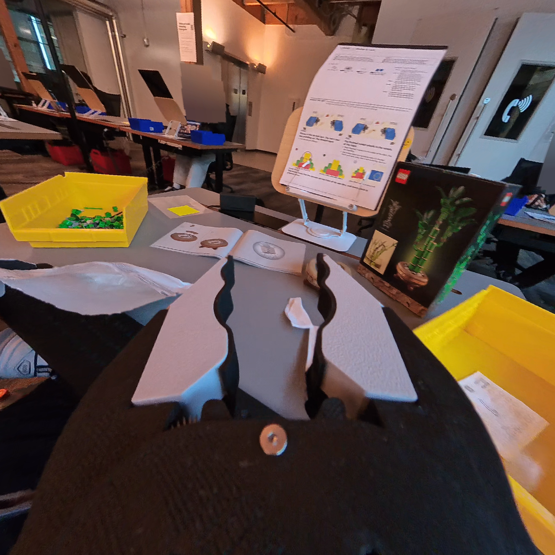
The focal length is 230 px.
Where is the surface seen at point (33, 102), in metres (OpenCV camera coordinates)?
(-3.629, -2.604, 3.470)

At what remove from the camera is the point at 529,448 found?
0.939ft

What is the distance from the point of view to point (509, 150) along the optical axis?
3300mm

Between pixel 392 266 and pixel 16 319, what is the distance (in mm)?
658

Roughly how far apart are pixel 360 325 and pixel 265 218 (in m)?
0.800

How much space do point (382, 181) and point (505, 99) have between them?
4.305 m

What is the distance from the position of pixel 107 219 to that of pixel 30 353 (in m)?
0.366

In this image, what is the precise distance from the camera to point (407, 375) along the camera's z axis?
0.221 ft

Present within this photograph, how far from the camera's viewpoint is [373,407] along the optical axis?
2.37 inches

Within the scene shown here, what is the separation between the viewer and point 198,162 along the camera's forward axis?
2782 millimetres

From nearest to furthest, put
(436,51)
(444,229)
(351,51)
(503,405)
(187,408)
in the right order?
(187,408), (503,405), (444,229), (436,51), (351,51)

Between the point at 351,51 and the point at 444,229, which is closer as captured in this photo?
the point at 444,229

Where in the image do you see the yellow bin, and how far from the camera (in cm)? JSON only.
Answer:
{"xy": [132, 210], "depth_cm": 57.2}

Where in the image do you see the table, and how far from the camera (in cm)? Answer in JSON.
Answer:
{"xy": [180, 267], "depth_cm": 52.7}

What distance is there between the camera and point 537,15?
8.850ft

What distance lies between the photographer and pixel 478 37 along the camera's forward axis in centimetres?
291.8

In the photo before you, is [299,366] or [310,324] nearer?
[299,366]

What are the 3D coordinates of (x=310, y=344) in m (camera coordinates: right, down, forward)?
(0.054, 0.108, 0.374)

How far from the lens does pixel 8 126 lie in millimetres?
1324
